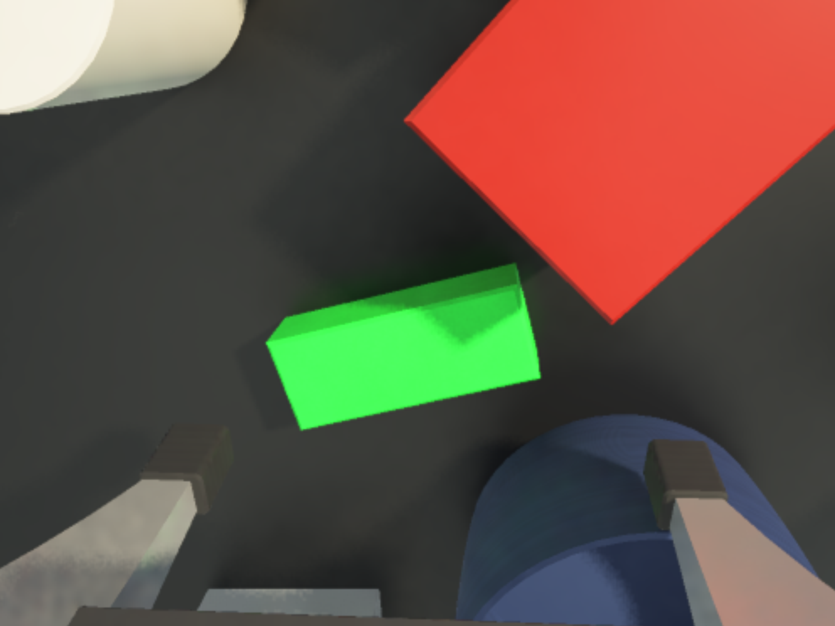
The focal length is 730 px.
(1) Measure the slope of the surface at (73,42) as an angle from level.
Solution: about 0 degrees
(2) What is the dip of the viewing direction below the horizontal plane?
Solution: about 69 degrees
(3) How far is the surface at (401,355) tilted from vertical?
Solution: about 90 degrees
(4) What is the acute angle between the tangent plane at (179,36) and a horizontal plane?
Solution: about 90 degrees
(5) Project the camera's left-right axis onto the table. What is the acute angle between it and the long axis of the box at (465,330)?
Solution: about 16 degrees
